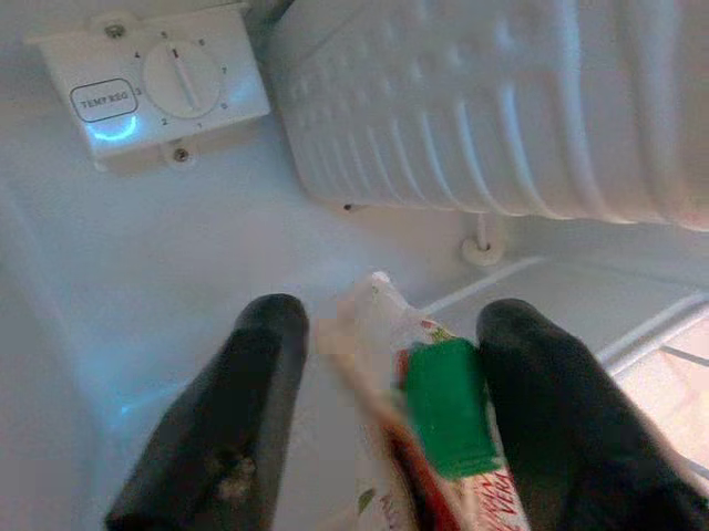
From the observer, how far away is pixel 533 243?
0.360m

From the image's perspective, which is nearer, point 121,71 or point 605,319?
point 121,71

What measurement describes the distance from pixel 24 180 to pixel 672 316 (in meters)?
0.346

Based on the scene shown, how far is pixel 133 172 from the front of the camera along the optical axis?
0.238 m

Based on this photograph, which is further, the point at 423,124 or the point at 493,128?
the point at 423,124

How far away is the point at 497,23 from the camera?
96 millimetres

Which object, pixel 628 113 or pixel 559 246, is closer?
pixel 628 113

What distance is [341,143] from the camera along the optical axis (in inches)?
7.77

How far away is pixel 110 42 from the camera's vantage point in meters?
0.185

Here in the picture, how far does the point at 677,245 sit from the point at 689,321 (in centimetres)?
4.9

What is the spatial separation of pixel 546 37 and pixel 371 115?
0.269 ft

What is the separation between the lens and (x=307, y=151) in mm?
236

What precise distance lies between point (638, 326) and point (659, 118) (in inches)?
8.31

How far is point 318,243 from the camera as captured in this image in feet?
0.961

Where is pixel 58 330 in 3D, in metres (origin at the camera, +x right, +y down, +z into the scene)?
(-0.161, 0.034, 0.240)

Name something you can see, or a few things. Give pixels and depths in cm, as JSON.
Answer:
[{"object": "thermostat dial", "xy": [183, 81], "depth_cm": 20.2}, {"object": "snack packet", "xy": [428, 431], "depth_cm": 8.6}]

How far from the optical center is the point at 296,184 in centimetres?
27.6

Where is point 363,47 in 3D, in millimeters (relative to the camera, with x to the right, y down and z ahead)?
(2, -74, 151)
